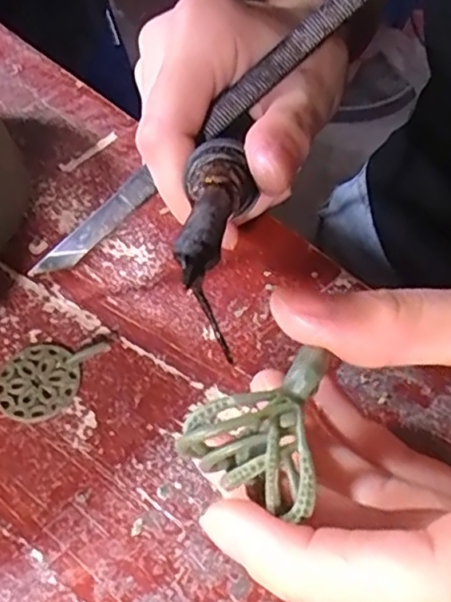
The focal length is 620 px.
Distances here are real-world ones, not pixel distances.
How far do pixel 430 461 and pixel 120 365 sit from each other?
9.6cm

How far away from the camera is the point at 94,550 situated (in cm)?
16.4

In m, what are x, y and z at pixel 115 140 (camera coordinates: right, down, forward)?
(-0.047, -0.069, 0.260)

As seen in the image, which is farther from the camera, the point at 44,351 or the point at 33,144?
the point at 33,144

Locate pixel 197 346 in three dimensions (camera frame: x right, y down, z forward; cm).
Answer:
(-0.9, 1.5, 19.8)

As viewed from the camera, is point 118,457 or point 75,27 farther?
point 75,27

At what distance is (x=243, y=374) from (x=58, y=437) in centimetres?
5.8

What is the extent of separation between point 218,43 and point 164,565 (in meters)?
0.146

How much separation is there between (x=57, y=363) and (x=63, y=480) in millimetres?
38

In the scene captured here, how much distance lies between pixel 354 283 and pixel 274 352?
3.9 cm

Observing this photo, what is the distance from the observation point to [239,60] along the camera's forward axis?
0.188 metres

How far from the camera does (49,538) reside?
0.166 metres

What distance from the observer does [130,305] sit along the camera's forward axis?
21.0cm

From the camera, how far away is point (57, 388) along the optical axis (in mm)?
191

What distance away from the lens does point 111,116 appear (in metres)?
0.268

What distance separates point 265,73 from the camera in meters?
0.193

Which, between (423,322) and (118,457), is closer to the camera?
(423,322)

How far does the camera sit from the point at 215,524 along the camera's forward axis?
0.119m

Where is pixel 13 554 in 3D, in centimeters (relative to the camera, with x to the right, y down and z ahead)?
(-5.6, 6.6, 16.4)

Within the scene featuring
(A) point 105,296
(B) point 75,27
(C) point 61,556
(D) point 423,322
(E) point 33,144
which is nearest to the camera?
(D) point 423,322

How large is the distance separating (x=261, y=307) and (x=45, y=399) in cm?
7.4

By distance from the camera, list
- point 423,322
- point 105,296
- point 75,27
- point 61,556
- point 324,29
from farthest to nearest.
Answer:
1. point 75,27
2. point 105,296
3. point 324,29
4. point 61,556
5. point 423,322

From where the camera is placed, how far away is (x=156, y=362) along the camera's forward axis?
0.196m
